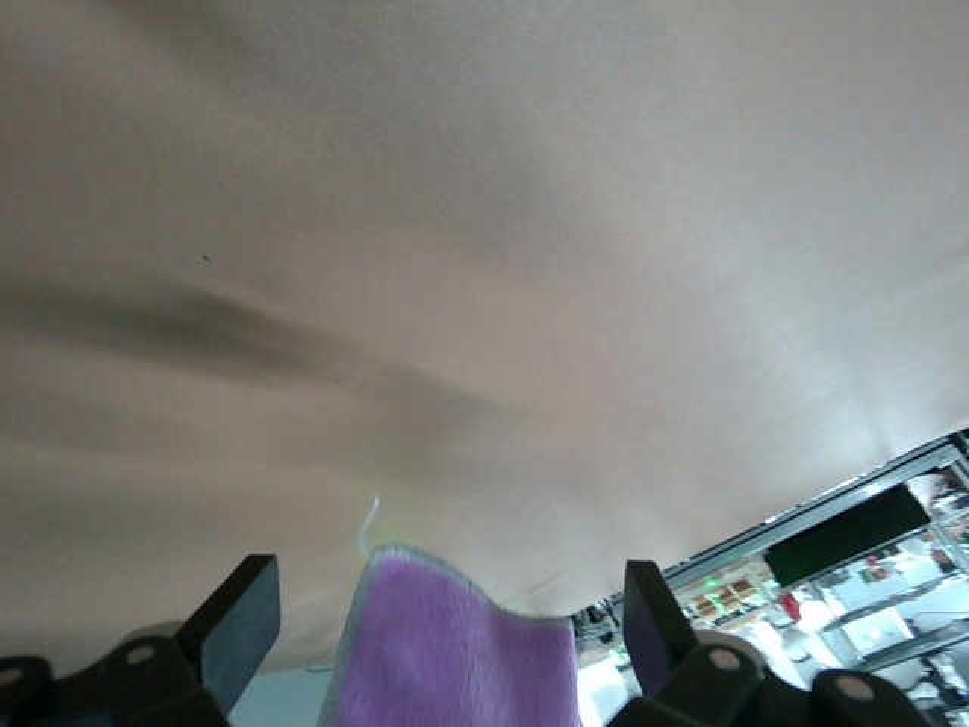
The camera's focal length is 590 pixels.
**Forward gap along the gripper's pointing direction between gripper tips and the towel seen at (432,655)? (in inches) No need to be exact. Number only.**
2

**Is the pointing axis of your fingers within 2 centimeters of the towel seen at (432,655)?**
No

